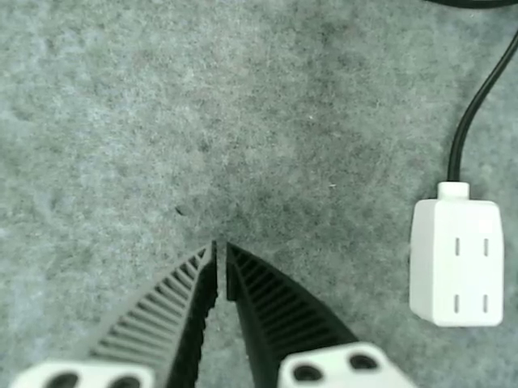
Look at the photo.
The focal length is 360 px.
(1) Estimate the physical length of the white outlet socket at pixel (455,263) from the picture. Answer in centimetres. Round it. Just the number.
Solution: 6
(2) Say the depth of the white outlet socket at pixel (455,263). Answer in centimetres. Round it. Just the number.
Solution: 14
